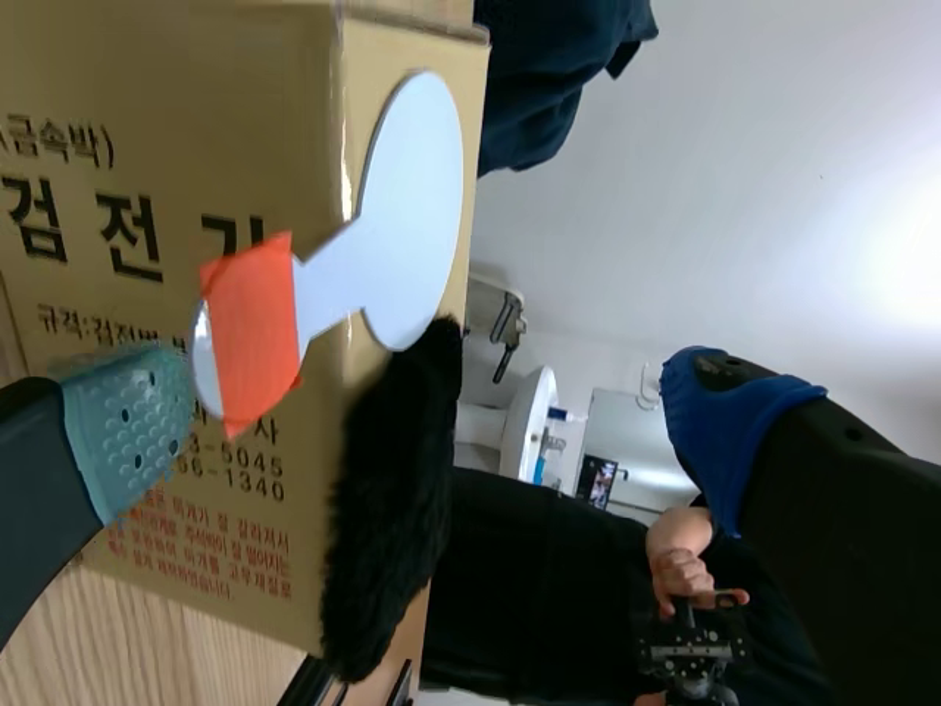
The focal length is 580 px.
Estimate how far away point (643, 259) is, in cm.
192.9
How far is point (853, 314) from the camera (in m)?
1.87
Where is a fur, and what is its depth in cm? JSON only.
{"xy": [390, 502], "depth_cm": 15.1}
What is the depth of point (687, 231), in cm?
172.5
